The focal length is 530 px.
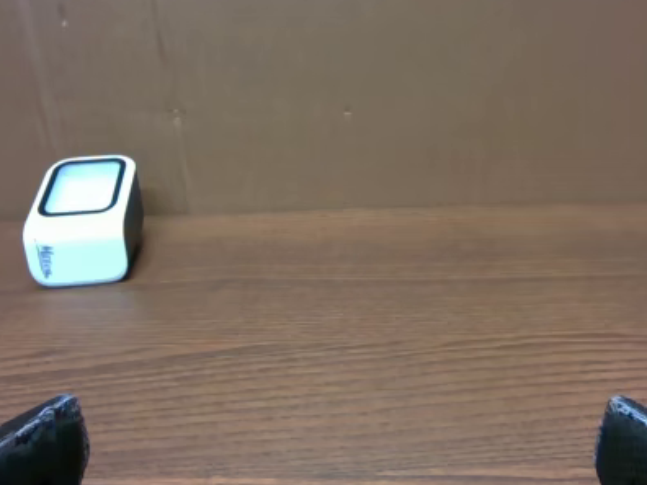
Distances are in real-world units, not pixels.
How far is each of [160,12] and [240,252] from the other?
264 millimetres

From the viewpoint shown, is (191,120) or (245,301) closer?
(245,301)

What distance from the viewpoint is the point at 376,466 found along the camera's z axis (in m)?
0.305

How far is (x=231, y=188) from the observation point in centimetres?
63.8

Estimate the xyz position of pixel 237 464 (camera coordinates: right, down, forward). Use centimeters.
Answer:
(-5.0, 12.9, 31.2)

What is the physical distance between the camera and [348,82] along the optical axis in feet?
1.899

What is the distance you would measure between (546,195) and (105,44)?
531 mm

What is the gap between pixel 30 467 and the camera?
0.081m

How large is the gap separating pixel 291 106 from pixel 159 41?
155mm

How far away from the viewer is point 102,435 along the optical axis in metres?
0.337

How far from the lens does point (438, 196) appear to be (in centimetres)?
63.7

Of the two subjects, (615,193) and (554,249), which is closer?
(554,249)

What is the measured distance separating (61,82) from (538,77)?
0.525m

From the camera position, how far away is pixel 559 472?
0.294 meters

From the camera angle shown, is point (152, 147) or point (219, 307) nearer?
point (219, 307)

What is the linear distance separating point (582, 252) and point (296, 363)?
31.6 centimetres

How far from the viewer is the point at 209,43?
22.19 inches

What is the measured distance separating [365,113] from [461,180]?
142 millimetres

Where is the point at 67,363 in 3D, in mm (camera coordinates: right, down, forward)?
(-191, 90, 402)

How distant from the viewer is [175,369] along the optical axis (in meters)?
0.390

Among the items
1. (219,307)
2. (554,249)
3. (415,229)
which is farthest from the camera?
(415,229)

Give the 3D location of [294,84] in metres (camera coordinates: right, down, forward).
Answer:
(-0.031, -0.175, 0.581)

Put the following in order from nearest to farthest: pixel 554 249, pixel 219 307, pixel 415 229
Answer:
1. pixel 219 307
2. pixel 554 249
3. pixel 415 229
